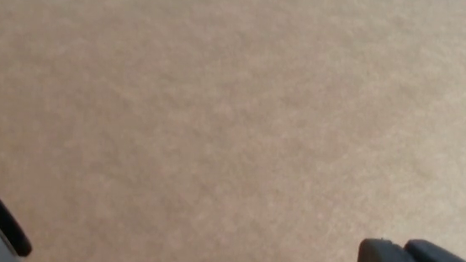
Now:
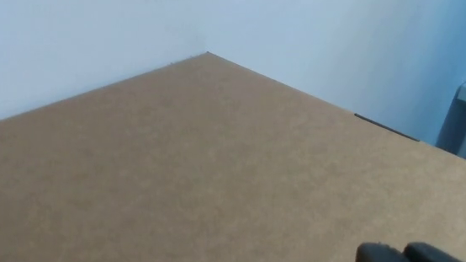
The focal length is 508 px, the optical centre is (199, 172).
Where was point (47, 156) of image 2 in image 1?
out of view
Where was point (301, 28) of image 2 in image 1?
out of view
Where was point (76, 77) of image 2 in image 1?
out of view
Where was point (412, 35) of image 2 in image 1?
out of view
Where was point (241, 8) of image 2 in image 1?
out of view
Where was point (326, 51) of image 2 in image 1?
out of view
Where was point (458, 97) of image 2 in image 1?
out of view
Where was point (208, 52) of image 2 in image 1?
out of view
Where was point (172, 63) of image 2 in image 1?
out of view
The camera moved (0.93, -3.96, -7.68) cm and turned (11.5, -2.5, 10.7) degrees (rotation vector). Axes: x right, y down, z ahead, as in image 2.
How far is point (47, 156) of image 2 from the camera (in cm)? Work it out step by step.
Match in image 1: out of view, so can't triangulate
Estimated depth ≈ 33.2 cm
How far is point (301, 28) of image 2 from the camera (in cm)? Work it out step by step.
Match in image 1: out of view, so can't triangulate
Estimated depth ≈ 59.8 cm
